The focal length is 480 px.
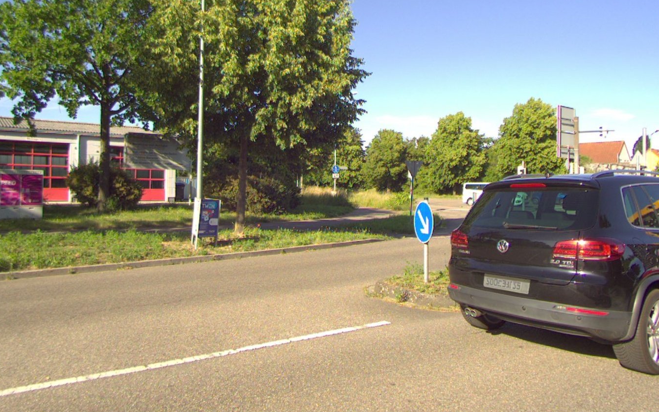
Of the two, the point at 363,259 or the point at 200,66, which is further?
the point at 200,66

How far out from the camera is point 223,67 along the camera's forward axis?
11571mm

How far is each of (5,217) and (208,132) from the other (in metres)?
7.97

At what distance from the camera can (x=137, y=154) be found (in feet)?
70.8

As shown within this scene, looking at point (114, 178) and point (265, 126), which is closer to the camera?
point (265, 126)

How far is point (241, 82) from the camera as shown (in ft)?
39.3

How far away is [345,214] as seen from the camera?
80.3ft

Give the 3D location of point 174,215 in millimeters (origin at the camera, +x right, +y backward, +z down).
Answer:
(-5941, -17981, 366)

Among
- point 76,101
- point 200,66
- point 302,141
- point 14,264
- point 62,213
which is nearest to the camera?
point 14,264

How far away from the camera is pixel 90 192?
18864 mm

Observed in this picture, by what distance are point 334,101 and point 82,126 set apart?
74.4ft

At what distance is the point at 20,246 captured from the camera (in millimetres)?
9518

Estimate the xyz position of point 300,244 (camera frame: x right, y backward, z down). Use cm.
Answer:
(-78, -1287, 98)

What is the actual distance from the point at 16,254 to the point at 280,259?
514 cm

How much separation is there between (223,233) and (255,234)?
0.91m

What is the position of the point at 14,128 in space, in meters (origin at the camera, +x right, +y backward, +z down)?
(-17.96, -25.96, -4.23)

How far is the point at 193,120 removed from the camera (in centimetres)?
1187

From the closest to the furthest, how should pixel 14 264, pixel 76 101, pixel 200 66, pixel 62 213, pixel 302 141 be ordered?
pixel 14 264 < pixel 200 66 < pixel 302 141 < pixel 62 213 < pixel 76 101

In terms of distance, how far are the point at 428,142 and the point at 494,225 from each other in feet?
230

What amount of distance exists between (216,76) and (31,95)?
37.5 ft

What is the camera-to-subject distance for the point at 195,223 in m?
11.3

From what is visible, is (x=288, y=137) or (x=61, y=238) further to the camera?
(x=288, y=137)

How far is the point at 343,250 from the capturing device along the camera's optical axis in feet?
39.5
